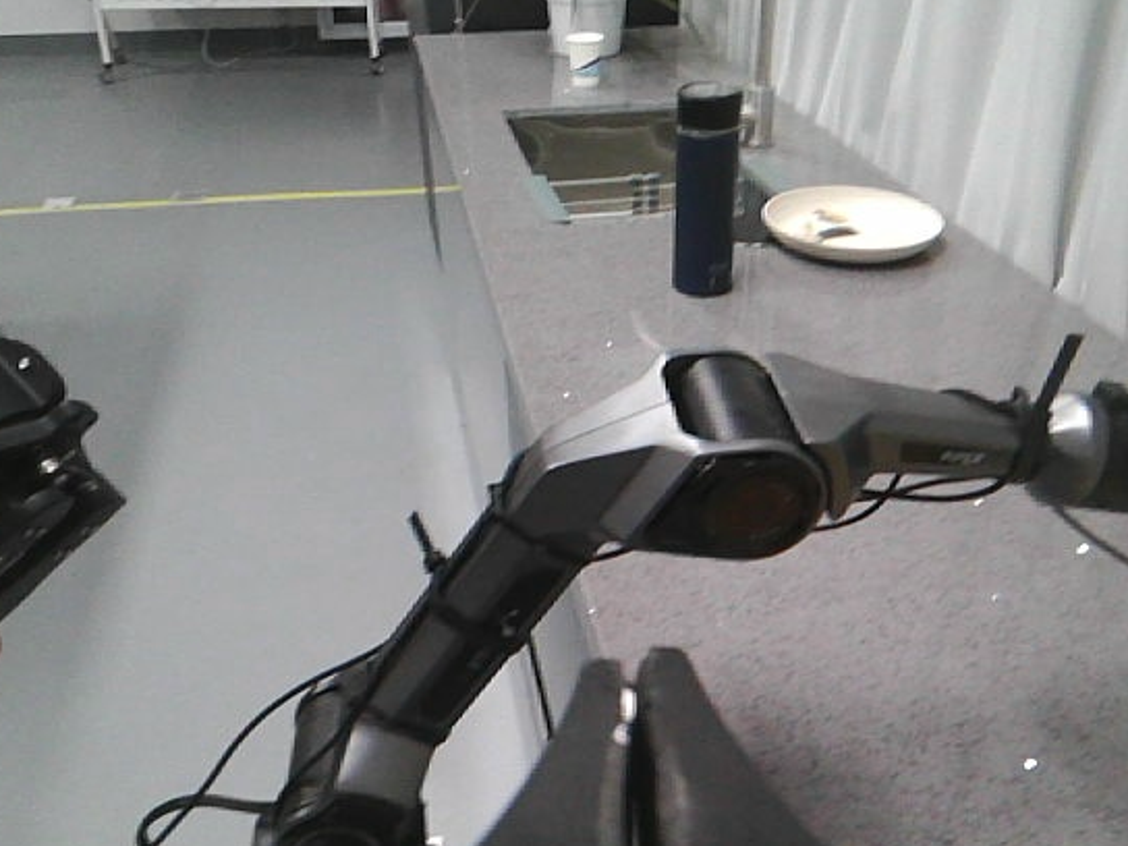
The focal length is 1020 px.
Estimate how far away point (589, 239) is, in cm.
128.1
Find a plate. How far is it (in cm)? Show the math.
Pixel: (824, 222)
Endpoints: (766, 223), (942, 223)
Size in the image = 942 - 766 = 176 px
Real size: about 21.4 cm
Depth = focal length * real size / size in the image = 1020 * 21.4 / 176 = 124.0 cm
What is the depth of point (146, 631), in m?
1.934
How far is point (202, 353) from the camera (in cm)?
285.0
